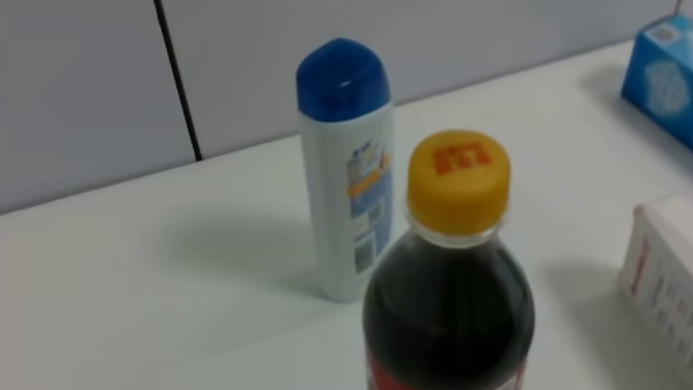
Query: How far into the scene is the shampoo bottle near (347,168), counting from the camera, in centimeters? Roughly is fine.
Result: 39
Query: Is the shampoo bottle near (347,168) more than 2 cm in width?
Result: Yep
